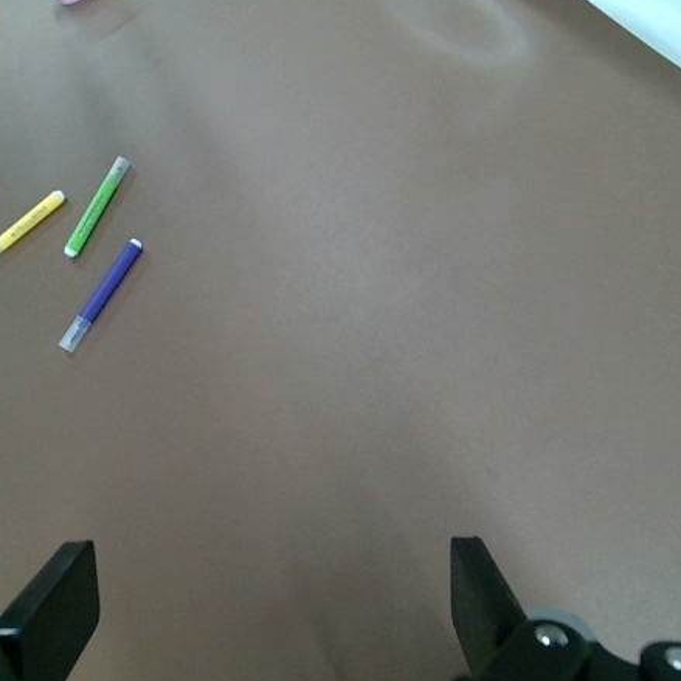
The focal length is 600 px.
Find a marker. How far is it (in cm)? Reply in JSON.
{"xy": [109, 284], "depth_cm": 61.0}
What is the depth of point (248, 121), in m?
0.66
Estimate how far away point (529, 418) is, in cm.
40.9
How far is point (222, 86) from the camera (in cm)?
70.5
